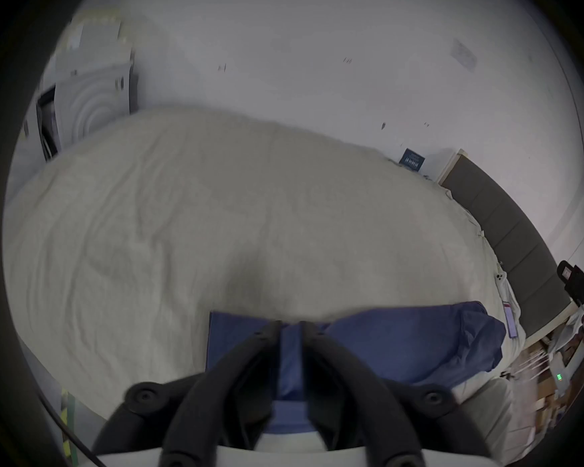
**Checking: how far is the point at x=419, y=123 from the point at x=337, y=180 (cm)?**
92.2 cm

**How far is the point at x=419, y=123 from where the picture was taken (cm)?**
88.0 cm

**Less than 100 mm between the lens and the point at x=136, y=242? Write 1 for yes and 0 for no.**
0

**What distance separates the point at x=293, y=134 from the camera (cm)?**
76.1 cm

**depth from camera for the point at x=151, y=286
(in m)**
0.196 m

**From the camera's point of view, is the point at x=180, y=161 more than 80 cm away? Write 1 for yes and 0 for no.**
0

